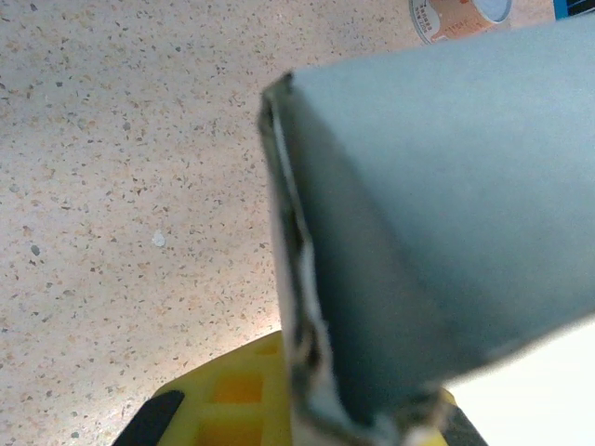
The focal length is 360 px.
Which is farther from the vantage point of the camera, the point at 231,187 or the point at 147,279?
the point at 231,187

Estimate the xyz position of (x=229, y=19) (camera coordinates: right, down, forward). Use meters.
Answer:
(-0.048, -0.143, 0.253)

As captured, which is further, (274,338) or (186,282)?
(186,282)

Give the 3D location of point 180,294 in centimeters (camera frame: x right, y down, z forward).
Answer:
(-7.5, 4.6, 23.3)

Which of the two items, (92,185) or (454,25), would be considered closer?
(92,185)

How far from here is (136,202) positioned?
8.63 inches

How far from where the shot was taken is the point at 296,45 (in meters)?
0.284

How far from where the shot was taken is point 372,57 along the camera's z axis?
331mm

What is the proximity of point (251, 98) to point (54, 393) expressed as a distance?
0.219 meters

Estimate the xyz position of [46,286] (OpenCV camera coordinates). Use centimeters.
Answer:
(-13.6, 3.5, 19.3)

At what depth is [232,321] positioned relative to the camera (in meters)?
0.252

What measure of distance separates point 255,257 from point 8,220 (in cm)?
14.4

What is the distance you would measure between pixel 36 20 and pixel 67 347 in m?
0.178

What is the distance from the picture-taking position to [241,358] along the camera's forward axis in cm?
7.6

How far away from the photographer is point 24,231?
0.619ft

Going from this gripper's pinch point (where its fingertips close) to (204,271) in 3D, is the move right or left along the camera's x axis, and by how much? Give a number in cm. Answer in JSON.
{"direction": "left", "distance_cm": 6.3}

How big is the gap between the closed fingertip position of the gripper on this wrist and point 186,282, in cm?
16.0

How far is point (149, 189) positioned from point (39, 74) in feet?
0.267

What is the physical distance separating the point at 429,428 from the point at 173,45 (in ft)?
0.823

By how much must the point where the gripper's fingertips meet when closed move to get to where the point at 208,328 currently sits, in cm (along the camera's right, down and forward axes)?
(-6.1, 3.7, 15.0)

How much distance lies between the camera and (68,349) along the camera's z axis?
19.9cm

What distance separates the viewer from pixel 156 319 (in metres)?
0.225

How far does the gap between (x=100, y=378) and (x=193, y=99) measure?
0.180 m

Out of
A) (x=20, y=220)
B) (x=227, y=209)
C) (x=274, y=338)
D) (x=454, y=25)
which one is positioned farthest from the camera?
(x=454, y=25)

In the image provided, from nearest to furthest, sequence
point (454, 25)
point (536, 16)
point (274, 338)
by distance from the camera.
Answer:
point (274, 338), point (454, 25), point (536, 16)

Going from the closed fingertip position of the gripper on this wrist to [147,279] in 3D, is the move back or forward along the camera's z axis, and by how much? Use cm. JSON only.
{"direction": "forward", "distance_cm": 12.9}

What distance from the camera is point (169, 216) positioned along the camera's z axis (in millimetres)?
230
